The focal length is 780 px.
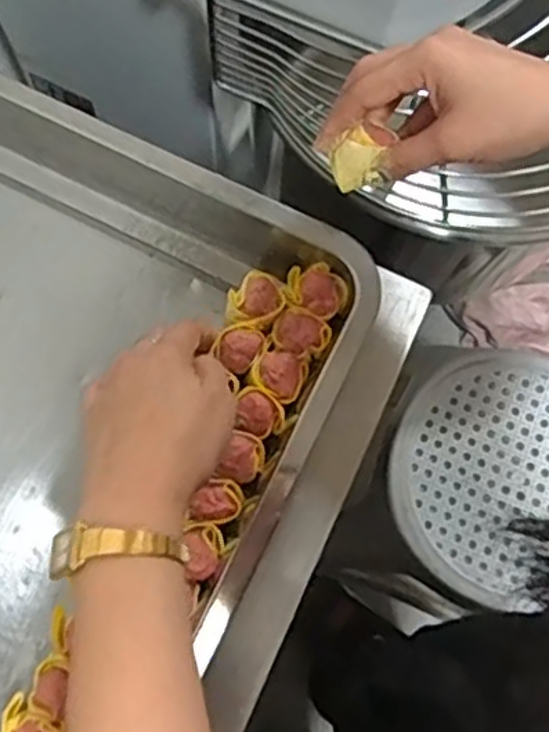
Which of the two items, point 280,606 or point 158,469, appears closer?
point 158,469

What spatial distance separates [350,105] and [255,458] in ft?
0.665

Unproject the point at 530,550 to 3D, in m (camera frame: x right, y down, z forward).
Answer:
(0.259, 0.185, 0.815)

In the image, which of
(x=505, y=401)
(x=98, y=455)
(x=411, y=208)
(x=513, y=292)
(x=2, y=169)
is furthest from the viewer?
(x=513, y=292)

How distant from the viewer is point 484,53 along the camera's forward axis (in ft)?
1.216

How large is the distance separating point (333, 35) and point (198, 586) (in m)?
0.415

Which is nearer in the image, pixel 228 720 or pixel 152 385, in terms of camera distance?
pixel 152 385

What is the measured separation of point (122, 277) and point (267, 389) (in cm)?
12.9

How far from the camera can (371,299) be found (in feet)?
1.485

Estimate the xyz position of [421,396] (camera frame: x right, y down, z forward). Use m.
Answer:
(0.155, 0.031, 0.836)

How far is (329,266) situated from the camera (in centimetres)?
46.9

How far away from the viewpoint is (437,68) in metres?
0.373

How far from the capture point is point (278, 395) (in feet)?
1.498

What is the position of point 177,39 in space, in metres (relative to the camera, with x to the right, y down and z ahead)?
(-0.094, -0.318, 0.733)

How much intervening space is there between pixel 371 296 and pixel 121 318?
163 millimetres

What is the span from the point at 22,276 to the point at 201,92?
0.385 m

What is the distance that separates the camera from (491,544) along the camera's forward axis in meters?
0.815

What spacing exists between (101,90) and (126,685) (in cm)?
77.7

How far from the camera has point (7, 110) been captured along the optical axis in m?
0.477

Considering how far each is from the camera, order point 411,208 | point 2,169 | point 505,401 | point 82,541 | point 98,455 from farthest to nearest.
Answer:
point 505,401
point 411,208
point 2,169
point 98,455
point 82,541

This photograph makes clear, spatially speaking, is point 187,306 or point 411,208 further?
point 411,208

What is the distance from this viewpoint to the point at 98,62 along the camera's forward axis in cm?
85.0

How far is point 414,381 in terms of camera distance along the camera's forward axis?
34.30 inches
